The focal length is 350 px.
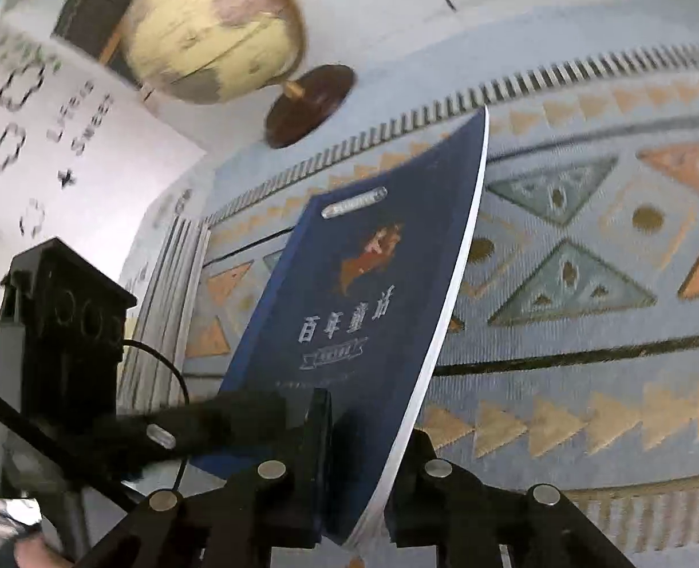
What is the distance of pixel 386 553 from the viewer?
13.9 cm

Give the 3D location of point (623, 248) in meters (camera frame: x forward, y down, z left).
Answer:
(0.133, -0.020, -0.133)

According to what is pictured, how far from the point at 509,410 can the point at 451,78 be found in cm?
26.9

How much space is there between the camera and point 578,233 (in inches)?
5.97

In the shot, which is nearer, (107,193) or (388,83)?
(388,83)

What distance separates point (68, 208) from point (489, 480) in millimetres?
1797

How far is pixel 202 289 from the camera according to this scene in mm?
368

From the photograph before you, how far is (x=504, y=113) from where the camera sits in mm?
212

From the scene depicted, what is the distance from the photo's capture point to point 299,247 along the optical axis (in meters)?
0.27

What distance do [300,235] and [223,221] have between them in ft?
0.58

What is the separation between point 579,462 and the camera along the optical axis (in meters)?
0.11

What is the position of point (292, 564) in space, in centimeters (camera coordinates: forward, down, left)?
(16.4, 17.1, 3.5)

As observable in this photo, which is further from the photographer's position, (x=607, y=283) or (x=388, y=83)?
(x=388, y=83)

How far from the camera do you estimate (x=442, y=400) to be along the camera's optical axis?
6.39 inches

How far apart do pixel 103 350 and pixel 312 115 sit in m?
0.31

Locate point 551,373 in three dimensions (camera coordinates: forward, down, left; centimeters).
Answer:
(13.6, 3.8, -9.1)

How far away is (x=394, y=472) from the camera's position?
8.6cm

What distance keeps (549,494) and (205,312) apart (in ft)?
1.13

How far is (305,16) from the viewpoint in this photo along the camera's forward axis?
14.27 inches

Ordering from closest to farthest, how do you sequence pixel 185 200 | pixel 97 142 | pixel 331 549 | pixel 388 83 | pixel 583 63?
pixel 331 549 < pixel 583 63 < pixel 388 83 < pixel 185 200 < pixel 97 142

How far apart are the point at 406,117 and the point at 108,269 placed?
63.25 inches

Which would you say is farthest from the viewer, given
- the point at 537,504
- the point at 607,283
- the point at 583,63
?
the point at 583,63

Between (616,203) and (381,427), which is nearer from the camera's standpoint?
(381,427)
